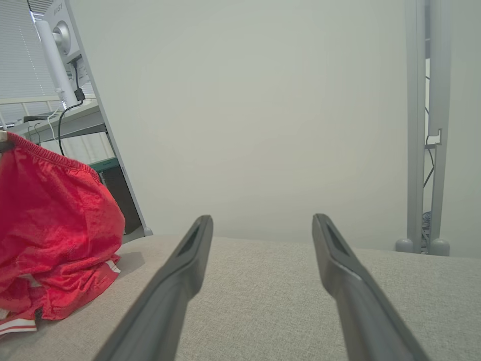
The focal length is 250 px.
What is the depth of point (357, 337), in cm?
6.3
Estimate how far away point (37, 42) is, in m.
1.823
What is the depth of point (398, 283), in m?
0.288
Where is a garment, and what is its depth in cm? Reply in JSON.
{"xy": [37, 266], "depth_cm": 34.6}
